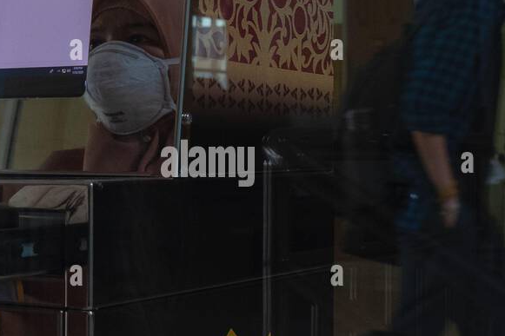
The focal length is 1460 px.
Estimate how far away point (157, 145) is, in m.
2.091
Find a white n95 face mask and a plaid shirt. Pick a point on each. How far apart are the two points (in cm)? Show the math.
White n95 face mask: at (128, 88), depth ≈ 208.1 cm
Plaid shirt: at (452, 75), depth ≈ 301.5 cm
Gap across the image ≈ 62.7 cm
Depth gap = 301.5 − 208.1 = 93.4 cm
Distance = √(gap across the image² + depth gap²) = √(62.7² + 93.4²) = 112.5 cm
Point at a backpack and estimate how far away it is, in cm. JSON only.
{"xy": [373, 149], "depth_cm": 294.6}
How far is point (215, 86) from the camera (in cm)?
218.8
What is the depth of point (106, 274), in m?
1.899
